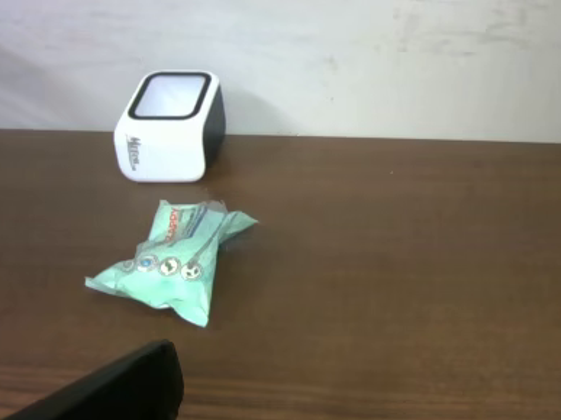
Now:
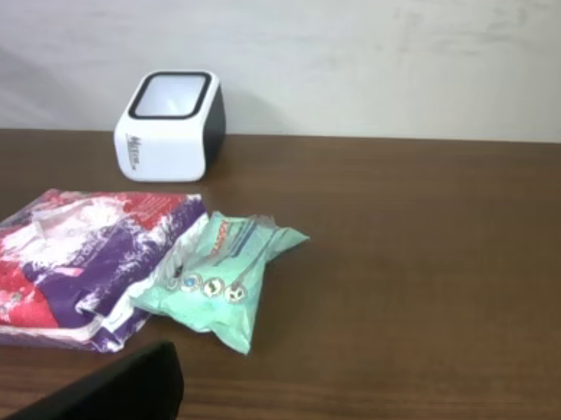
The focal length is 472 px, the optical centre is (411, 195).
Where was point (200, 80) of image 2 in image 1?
[200, 80]
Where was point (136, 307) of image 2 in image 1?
moved
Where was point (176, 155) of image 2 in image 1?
[175, 155]
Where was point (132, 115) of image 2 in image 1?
[132, 115]
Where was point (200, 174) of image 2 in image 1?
[200, 174]
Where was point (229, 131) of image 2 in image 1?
[229, 131]
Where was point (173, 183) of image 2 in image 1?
[172, 183]
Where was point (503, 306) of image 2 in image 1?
[503, 306]
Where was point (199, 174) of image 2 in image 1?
[198, 174]
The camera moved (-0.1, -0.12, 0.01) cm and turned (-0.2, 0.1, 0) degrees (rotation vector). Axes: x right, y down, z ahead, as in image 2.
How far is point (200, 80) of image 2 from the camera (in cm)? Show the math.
Match in image 1: (200, 80)
Lens distortion: small
Corrected for the turn = (200, 80) rotated by (0.2, -0.1, 0) degrees = (199, 78)
Parallax in y = 78 − 80 = -2 px, too small to triangulate
Depth ≈ 53.6 cm
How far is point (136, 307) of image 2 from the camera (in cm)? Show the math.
Match in image 1: it moved, so can't triangulate
Depth ≈ 30.0 cm
